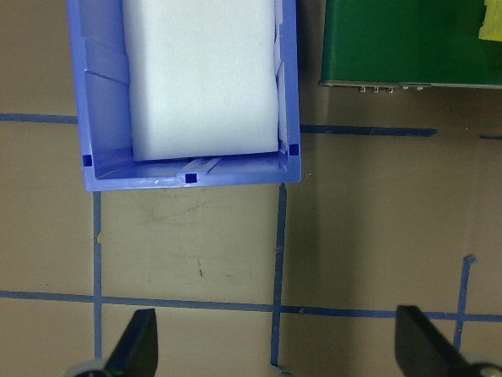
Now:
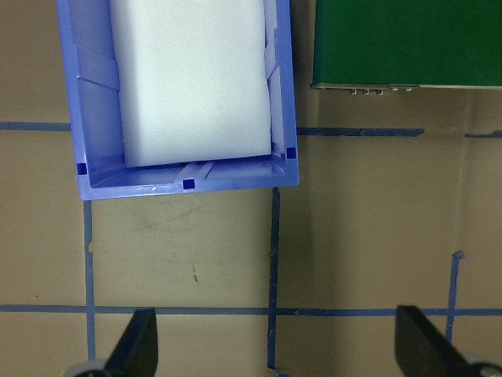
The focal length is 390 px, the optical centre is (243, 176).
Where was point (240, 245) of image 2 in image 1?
[246, 241]
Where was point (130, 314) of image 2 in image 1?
[134, 308]
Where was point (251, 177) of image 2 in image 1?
[253, 173]
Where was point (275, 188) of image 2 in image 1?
[282, 186]
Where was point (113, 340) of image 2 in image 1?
[119, 330]
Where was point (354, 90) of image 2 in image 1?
[363, 87]
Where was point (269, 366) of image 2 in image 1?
[272, 363]
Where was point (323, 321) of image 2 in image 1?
[328, 321]
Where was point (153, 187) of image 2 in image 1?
[156, 180]
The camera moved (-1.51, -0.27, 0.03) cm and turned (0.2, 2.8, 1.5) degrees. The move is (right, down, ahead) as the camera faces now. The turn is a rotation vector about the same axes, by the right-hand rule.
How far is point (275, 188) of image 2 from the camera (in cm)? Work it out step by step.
Match in image 1: (282, 186)
Lens distortion: small
With the camera's turn undone = (282, 186) rotated by (-0.2, -2.8, -1.5) degrees = (263, 187)
Shift in x = 263 - 275 = -12 px
Pixels from centre = 263 - 243 = 20 px
Depth = (focal length * move right - pixels from centre * move ahead) / shift = (390 * (-1.51) - 20 * 0.03) / (-12) = (-588.9 - 0.6) / (-12) = -589.5 / (-12) = 49.1 cm
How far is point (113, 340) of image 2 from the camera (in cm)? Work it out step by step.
Match in image 1: (119, 330)
Lens distortion: small
With the camera's turn undone = (119, 330) rotated by (-0.2, -2.8, -1.5) degrees = (102, 338)
Shift in x = 102 - 113 = -11 px
Pixels from centre = 102 - 243 = -141 px
Depth = (focal length * move right - pixels from centre * move ahead) / shift = (390 * (-1.51) - (-141) * 0.03) / (-11) = (-588.9 - (-4.23)) / (-11) = -584.67 / (-11) = 53.2 cm
